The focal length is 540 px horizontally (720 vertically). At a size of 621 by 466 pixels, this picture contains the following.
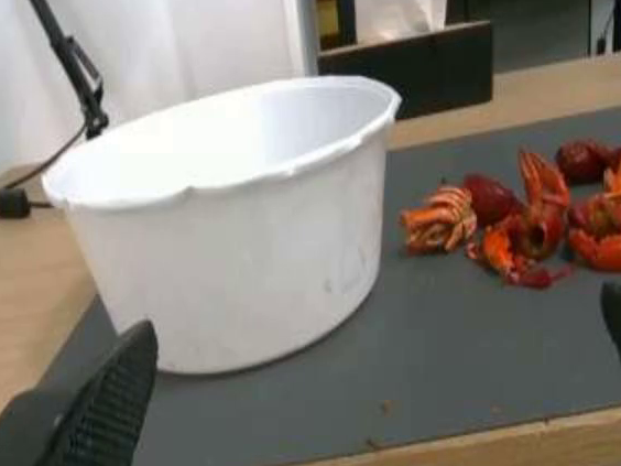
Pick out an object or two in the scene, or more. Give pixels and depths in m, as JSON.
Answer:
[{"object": "white container", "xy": [232, 213], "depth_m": 0.282}]

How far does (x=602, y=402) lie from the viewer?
245 mm

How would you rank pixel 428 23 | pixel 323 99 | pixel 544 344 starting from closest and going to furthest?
1. pixel 544 344
2. pixel 323 99
3. pixel 428 23

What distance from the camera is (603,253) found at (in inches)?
12.77

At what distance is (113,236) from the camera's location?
0.29m

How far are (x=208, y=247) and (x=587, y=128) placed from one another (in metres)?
0.43

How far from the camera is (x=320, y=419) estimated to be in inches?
10.87

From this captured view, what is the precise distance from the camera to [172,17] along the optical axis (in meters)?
0.85

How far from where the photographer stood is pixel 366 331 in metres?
0.32

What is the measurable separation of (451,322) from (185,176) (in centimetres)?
25.6

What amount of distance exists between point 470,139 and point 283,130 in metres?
0.22

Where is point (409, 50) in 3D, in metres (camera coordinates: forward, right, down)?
(0.716, 0.131, -0.182)

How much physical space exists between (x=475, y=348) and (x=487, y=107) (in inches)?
17.05

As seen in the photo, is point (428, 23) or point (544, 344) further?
point (428, 23)

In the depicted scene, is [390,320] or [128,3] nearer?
[390,320]

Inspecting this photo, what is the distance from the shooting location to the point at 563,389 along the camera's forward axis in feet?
0.83

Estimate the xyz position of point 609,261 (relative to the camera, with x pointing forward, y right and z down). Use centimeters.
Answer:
(32.3, 18.6, 1.3)

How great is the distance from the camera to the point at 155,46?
86.3 cm
